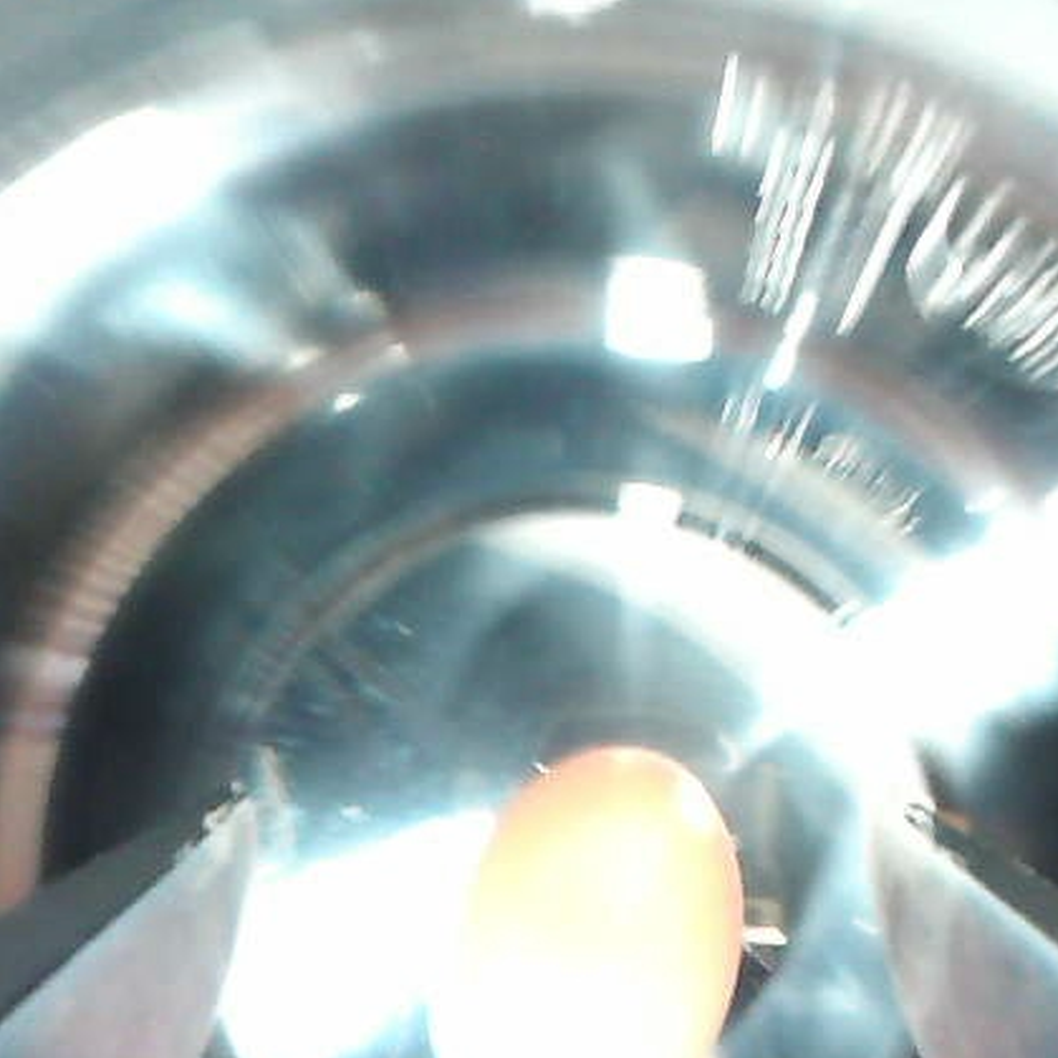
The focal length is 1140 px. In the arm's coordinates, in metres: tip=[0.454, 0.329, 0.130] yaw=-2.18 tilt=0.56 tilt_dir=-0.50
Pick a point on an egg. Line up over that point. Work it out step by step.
Egg: at (587, 986)
Spot straight below the gripper: (601, 814)
Offset right in the picture ≈ -0.002 m
Offset up in the picture ≈ -0.029 m
Picture right, in the arm's axes = (cos(yaw), sin(yaw)) = (cos(-2.18), sin(-2.18)) = (-0.572, -0.820)
Picture up, in the arm's axes = (-sin(yaw), cos(yaw)) = (0.820, -0.572)
Move = offset right · picture right + offset up · picture up = -0.002 · (-0.572, -0.820) + (-0.029) · (0.820, -0.572) = (-0.023, 0.018) m
Target = tip + move = (0.454, 0.329) + (-0.023, 0.018) = (0.431, 0.347) m
Length of the move = √((-0.023)² + 0.018²) = 0.029 m
Lined up before the move (within 0.02 m)? 0.029 ≥ 0.02, so no
